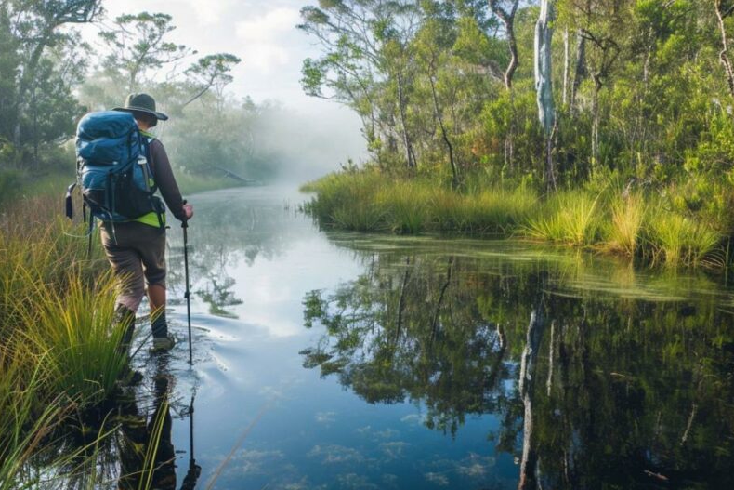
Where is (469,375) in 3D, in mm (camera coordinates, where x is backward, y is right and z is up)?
(-3820, 681, -860)

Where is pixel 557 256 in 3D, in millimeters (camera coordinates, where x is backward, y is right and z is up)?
(-8532, 2823, -165)

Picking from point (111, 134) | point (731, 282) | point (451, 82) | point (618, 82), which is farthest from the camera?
point (451, 82)

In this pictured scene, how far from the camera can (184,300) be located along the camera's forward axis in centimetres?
626

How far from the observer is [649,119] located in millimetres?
10868

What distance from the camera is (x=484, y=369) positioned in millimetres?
3911

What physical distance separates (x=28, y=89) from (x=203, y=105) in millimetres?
42250

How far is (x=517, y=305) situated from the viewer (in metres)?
5.62

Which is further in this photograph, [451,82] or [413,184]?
[451,82]

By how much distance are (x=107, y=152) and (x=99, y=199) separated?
326mm

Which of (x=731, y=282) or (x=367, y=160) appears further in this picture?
(x=367, y=160)

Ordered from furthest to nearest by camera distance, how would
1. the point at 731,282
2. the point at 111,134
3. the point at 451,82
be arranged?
1. the point at 451,82
2. the point at 731,282
3. the point at 111,134

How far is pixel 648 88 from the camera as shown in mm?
10742

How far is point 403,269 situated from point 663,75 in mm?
7030

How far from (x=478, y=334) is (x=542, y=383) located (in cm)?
116

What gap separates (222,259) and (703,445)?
7.86 m

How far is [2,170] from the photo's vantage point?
16.6m

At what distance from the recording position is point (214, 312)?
19.0 ft

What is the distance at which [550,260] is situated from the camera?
8123 mm

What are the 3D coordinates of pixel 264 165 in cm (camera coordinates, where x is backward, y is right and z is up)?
(-6260, -1102, 851)

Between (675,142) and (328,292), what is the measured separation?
6768 millimetres

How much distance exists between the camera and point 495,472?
2586mm

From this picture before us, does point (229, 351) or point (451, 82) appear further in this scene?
point (451, 82)
